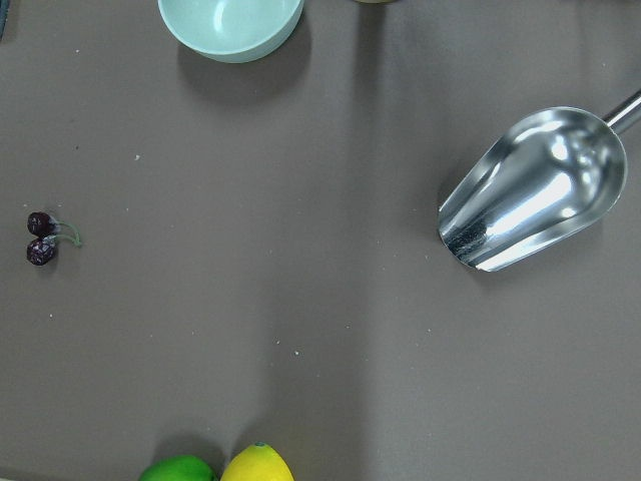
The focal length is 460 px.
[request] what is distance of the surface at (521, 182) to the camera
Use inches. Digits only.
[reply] 14.7
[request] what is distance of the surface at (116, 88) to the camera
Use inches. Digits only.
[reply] 18.5
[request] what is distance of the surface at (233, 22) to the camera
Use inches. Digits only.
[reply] 17.7
